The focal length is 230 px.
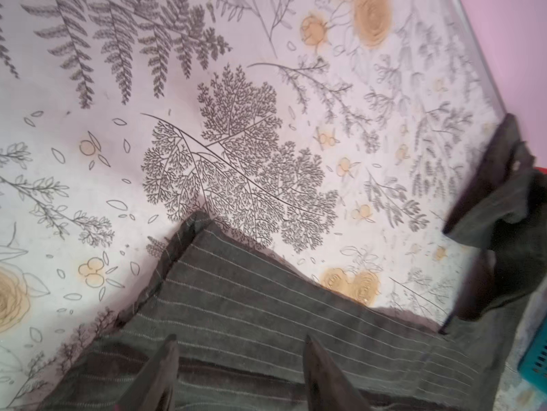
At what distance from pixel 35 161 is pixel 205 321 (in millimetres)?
133

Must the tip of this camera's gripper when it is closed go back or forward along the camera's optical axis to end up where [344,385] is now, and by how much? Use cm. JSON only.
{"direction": "back", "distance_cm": 2.3}

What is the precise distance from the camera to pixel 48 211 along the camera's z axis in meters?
0.105

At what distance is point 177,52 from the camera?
0.125 metres

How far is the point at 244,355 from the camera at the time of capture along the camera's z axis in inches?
7.01

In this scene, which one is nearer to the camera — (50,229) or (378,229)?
(50,229)

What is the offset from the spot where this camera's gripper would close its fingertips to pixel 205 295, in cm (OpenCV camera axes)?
(-3.4, 0.5, 6.2)

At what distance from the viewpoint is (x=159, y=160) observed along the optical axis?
12.8 centimetres

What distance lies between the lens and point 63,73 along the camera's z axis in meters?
0.101

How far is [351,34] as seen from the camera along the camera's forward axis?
18.0 cm

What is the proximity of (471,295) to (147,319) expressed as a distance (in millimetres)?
399

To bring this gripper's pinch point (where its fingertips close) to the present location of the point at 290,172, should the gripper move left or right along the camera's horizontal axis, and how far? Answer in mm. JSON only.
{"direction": "right", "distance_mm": 24}

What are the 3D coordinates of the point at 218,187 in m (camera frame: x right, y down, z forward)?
(-0.037, -0.010, 0.148)

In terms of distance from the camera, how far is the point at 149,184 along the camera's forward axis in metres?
0.127

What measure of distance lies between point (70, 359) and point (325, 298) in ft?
0.625

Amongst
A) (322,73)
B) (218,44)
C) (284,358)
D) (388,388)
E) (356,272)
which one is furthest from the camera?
(388,388)

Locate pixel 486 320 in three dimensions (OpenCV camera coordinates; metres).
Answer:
(0.291, 0.148, 0.354)

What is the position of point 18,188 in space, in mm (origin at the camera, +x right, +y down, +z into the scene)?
(-126, -8, 98)

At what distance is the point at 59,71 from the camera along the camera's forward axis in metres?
0.100

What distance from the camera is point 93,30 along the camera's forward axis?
0.105 m

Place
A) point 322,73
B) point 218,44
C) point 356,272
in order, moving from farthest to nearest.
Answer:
point 356,272, point 322,73, point 218,44

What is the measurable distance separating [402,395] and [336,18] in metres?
0.384

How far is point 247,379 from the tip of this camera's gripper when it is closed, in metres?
0.118

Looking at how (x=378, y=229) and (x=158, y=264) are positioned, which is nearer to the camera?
(x=158, y=264)

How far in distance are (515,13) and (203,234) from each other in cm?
33.0

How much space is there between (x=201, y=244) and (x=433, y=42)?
0.252 meters

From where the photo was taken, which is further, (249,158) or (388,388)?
(388,388)
